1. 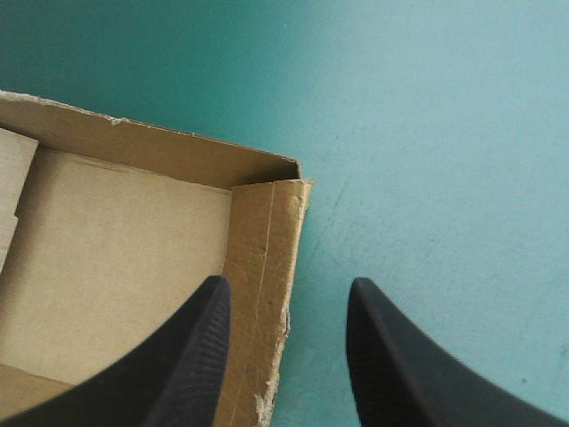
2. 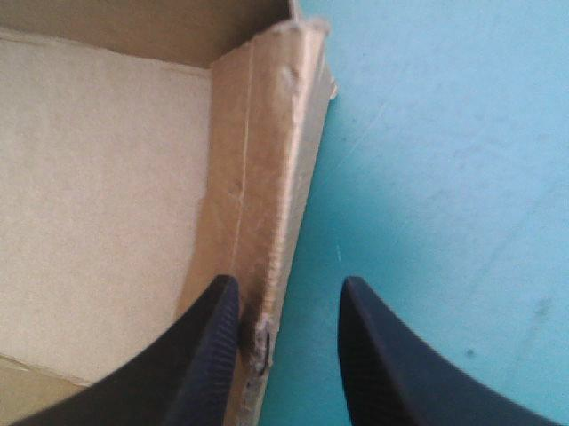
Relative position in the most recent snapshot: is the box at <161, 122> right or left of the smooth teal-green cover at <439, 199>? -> left
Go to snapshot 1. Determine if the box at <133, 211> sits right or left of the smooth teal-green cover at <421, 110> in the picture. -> left
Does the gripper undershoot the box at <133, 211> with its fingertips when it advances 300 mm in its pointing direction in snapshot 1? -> No.
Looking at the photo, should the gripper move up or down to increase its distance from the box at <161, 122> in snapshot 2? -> down
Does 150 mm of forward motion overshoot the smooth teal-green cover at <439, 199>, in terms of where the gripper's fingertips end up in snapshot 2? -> Yes.
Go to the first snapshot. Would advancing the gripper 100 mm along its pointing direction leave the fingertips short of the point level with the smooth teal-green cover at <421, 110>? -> Yes.
